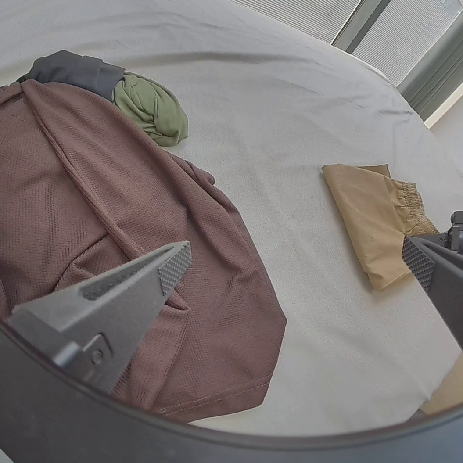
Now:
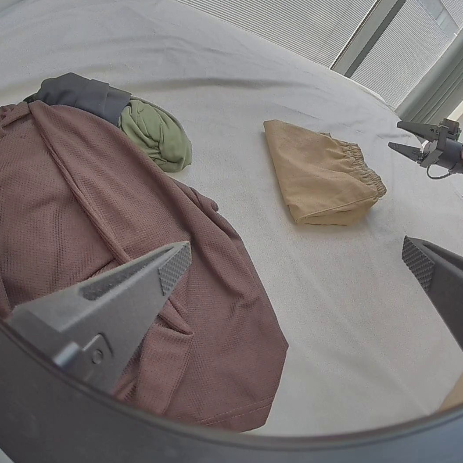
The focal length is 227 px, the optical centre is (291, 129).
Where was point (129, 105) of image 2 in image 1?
[122, 79]
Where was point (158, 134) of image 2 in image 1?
[152, 107]
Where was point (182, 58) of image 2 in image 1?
[178, 33]
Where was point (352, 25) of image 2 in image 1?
[353, 0]
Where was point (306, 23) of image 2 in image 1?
out of view
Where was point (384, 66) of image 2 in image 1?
[386, 42]
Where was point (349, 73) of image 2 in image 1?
[350, 49]
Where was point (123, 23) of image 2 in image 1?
[116, 1]
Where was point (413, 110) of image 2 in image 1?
[415, 87]
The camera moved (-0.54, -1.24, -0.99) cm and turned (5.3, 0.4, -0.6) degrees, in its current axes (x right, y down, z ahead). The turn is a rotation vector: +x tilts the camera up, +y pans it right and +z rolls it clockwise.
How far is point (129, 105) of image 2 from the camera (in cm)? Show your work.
In image 1: (122, 79)
Lens distortion: too large to triangulate
Estimated depth ≈ 29.4 cm
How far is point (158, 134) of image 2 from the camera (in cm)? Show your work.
In image 1: (152, 107)
Lens distortion: too large to triangulate
Estimated depth ≈ 29.5 cm
